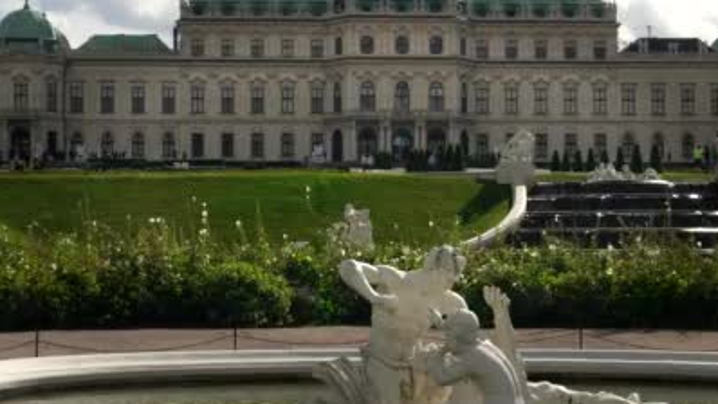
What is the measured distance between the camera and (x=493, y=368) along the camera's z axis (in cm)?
1337

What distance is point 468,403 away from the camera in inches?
562

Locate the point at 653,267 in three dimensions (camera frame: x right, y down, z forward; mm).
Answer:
(5474, 1222, 28545)

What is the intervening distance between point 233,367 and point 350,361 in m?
7.35

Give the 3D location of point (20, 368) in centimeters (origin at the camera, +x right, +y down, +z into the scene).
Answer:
(-455, 224, 2088)

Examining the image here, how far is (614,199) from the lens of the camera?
155ft

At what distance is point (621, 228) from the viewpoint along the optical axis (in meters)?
39.9

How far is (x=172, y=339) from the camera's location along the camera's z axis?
2605 cm

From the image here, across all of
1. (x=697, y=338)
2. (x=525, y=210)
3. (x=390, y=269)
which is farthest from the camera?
(x=525, y=210)

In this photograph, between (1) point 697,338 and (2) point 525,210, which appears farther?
(2) point 525,210

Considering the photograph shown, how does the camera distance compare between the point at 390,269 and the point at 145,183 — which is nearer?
the point at 390,269

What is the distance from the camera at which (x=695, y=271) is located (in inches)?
1119

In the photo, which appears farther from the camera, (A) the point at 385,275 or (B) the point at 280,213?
(B) the point at 280,213

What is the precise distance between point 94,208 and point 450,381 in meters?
38.1

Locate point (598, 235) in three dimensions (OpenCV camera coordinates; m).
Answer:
(6.35, 0.89, 40.91)

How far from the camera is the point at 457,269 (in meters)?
14.2

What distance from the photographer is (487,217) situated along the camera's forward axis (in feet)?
159

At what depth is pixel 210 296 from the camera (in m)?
28.4

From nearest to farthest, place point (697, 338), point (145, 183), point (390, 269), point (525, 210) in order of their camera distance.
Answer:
1. point (390, 269)
2. point (697, 338)
3. point (525, 210)
4. point (145, 183)

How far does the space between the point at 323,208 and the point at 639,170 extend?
18511mm

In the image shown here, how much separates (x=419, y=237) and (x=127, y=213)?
34.3 feet

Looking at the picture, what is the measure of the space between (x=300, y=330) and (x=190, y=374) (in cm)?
614

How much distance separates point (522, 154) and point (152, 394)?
32927mm
